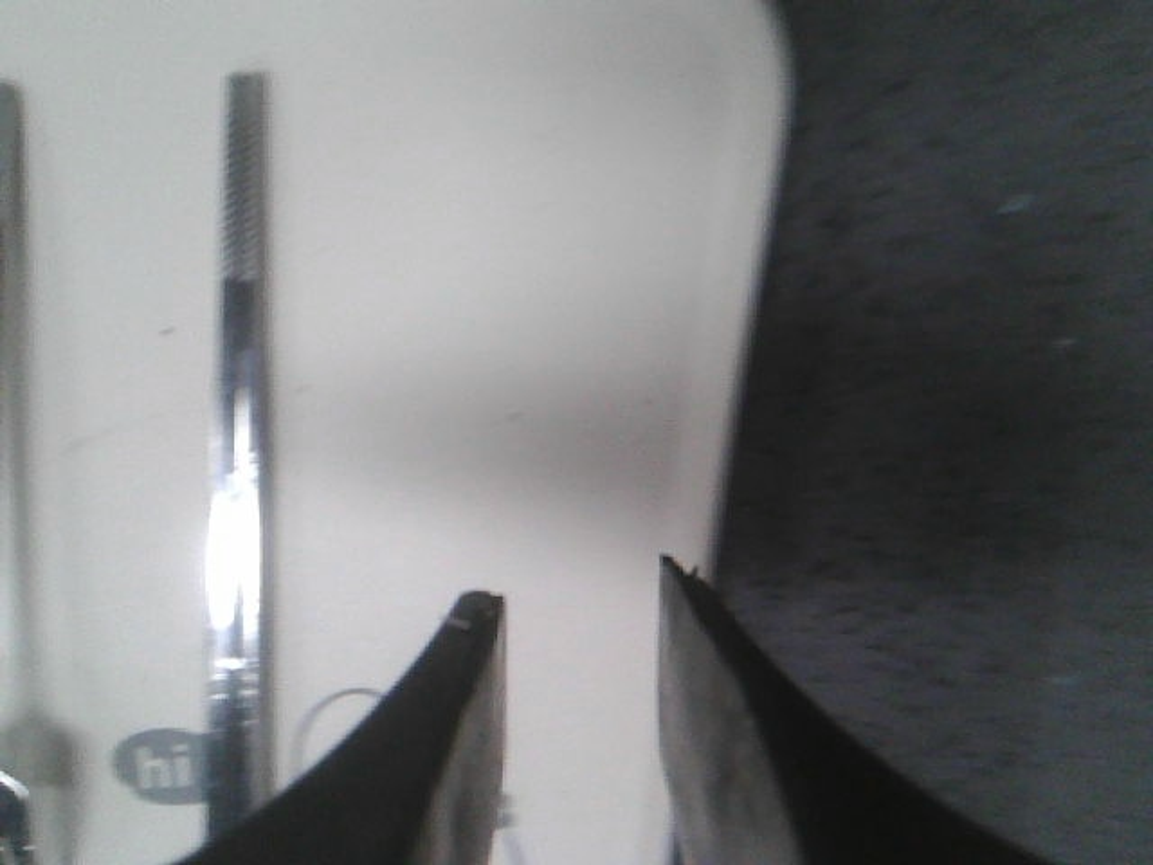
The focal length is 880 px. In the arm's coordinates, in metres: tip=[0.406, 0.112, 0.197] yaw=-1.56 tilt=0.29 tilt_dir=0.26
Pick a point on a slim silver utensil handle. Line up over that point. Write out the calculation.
Slim silver utensil handle: pixel (238, 518)
Going straight down, the gripper lands at: (616, 531)
Error right in the image ≈ -0.082 m
Error up in the image ≈ 0.005 m
Image right, in the arm's axes = (cos(yaw), sin(yaw)) = (cos(-1.56), sin(-1.56)) = (0.011, -1.000)
Image up, in the arm's axes = (-sin(yaw), cos(yaw)) = (1.000, 0.011)
Move = error right × image right + error up × image up = -0.082 × (0.011, -1.000) + 0.005 × (1.000, 0.011) = (0.004, 0.082) m
New position = tip + move = (0.406, 0.112) + (0.004, 0.082) = (0.410, 0.194) m
Length of the move = √(0.004² + 0.082²) = 0.082 m
Lined up already (within 0.02 m)? 0.082 ≥ 0.02, so no
